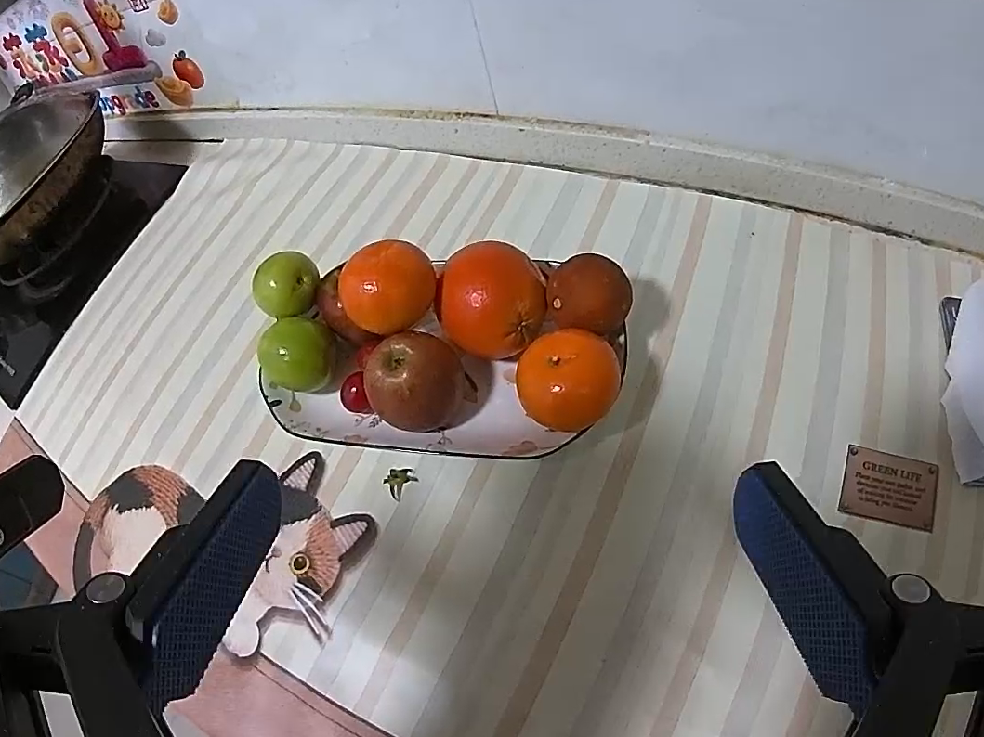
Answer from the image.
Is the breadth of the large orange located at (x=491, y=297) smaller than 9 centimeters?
Yes
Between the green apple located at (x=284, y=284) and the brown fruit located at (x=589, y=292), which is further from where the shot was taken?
The green apple
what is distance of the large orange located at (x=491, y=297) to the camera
34.9 centimeters
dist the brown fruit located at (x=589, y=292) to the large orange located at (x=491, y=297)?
6.0 centimeters
